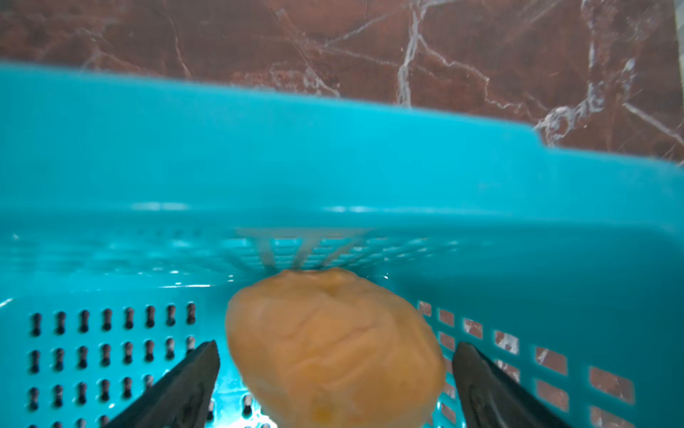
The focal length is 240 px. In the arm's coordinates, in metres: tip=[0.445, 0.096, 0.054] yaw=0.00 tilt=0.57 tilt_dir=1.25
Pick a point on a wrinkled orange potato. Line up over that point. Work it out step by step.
Wrinkled orange potato: at (336, 352)
Where the gripper would land: (335, 353)
Offset right in the picture: about -0.004 m
Offset up in the picture: about 0.009 m
Picture right, in the arm's axes = (cos(yaw), sin(yaw)) = (cos(0.00), sin(0.00)) = (1.000, 0.000)
Picture up, in the arm's axes = (-sin(yaw), cos(yaw)) = (0.000, 1.000)
Move = offset right * picture right + offset up * picture up = -0.004 * (1.000, 0.000) + 0.009 * (0.000, 1.000) = (-0.004, 0.009) m
Target = tip + move = (0.445, 0.096) + (-0.004, 0.009) = (0.441, 0.105) m
Distance to move = sqrt((-0.004)^2 + 0.009^2) = 0.010 m
Lined up already (within 0.02 m)? 0.010 < 0.02, so yes
